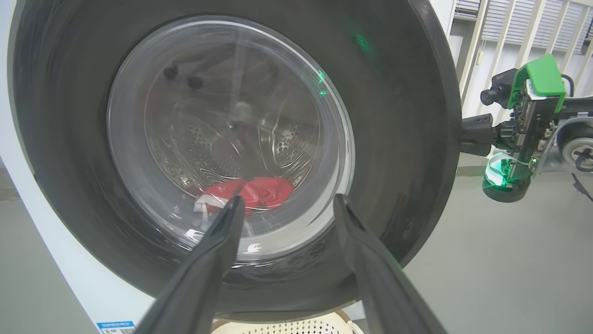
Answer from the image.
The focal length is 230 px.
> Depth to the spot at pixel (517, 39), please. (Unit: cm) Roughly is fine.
129 cm
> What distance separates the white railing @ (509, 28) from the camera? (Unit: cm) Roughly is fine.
125 cm
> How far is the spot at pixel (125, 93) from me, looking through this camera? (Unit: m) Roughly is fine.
0.28 m
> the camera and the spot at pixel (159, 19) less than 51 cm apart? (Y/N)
Y
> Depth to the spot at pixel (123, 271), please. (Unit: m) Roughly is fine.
0.33 m
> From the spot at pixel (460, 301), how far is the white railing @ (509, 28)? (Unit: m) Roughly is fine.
1.59 m
